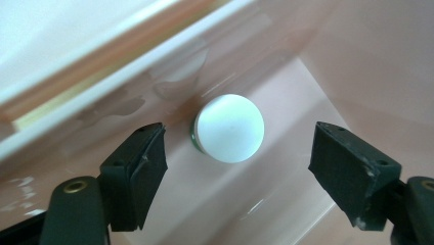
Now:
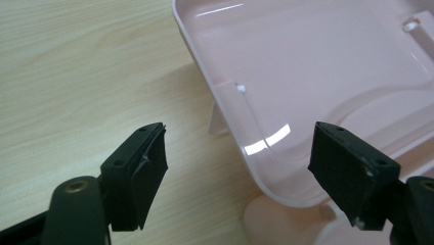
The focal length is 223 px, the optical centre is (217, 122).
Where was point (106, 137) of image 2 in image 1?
out of view
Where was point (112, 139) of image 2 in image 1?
out of view
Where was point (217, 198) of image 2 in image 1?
[52, 176]
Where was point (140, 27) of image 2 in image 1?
out of view
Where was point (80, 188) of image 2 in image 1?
on the gripper
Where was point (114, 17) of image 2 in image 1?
out of view
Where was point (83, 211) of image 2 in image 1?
on the gripper
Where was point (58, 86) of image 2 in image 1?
out of view
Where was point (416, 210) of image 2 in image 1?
on the gripper
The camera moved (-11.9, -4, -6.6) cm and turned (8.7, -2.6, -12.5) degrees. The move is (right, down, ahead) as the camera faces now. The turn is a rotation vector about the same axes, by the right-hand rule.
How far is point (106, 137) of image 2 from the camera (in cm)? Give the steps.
Same point in image 1: out of view, so can't triangulate
Depth by eye ≈ 21.4 cm
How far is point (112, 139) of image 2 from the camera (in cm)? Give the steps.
Same point in image 1: out of view, so can't triangulate
Depth by eye ≈ 21.5 cm
